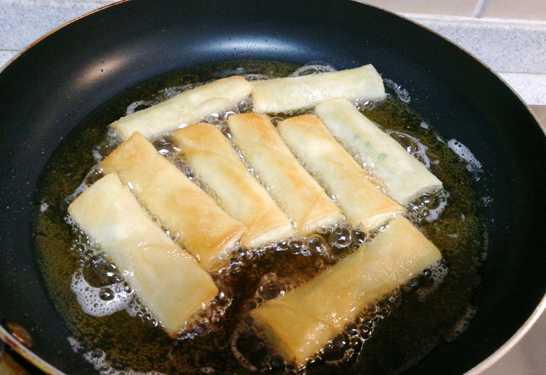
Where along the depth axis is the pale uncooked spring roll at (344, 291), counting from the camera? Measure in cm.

31.3 cm

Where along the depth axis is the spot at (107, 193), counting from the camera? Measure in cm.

33.5 cm

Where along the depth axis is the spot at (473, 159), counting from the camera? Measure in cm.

38.8 cm

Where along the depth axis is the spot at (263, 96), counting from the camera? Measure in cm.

40.1 cm

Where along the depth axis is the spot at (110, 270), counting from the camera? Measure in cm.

32.6 cm

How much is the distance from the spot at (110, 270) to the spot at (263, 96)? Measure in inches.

5.9 in

